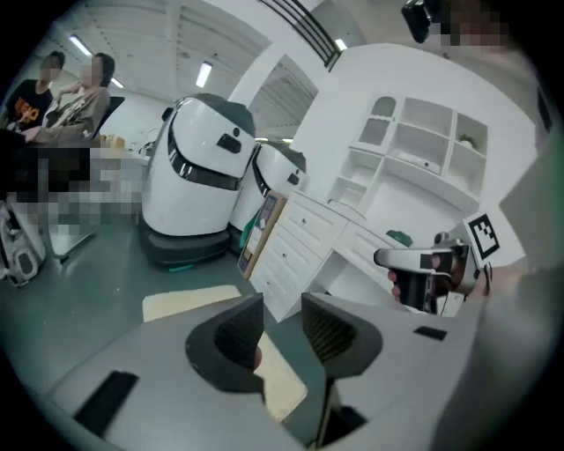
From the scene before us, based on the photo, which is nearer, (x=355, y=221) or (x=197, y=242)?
(x=355, y=221)

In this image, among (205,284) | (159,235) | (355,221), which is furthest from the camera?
(205,284)

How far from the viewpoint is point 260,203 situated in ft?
3.639

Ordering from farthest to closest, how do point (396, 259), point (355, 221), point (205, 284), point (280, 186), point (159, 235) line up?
point (280, 186), point (205, 284), point (159, 235), point (355, 221), point (396, 259)

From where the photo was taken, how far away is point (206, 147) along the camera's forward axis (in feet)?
1.970

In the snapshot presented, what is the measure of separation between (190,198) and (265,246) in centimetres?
56.2

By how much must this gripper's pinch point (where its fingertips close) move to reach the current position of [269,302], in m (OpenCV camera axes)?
(-0.099, 0.465, 0.738)

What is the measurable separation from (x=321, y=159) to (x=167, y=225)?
1.537 metres

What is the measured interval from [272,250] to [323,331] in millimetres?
791

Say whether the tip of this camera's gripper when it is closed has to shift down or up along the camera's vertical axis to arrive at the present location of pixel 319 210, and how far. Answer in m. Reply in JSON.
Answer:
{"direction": "up", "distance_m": 0.145}

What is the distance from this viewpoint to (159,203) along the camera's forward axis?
586 mm

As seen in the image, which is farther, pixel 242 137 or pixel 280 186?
pixel 280 186

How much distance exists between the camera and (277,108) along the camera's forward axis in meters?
2.697

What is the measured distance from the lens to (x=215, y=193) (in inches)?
30.94

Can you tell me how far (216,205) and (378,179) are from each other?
1196mm

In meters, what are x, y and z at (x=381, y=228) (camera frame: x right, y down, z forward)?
(0.798, 0.005, 0.932)

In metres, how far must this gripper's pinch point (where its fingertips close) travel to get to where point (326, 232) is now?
0.556

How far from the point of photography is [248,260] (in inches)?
39.64

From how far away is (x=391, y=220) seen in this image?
0.880 m

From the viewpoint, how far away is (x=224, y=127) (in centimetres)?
60.2

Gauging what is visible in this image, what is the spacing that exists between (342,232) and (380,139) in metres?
0.838

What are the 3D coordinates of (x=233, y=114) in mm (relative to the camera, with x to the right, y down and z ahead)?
(-281, -651, 595)

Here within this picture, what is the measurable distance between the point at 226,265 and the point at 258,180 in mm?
774

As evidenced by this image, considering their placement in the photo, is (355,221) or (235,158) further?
(235,158)

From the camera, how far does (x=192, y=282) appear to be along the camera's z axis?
0.751 meters

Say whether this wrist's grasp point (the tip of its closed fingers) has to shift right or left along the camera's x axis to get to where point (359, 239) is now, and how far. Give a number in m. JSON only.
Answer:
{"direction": "right", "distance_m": 0.318}

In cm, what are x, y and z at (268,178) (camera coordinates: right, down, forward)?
(-11.9, -42.1, 108.3)
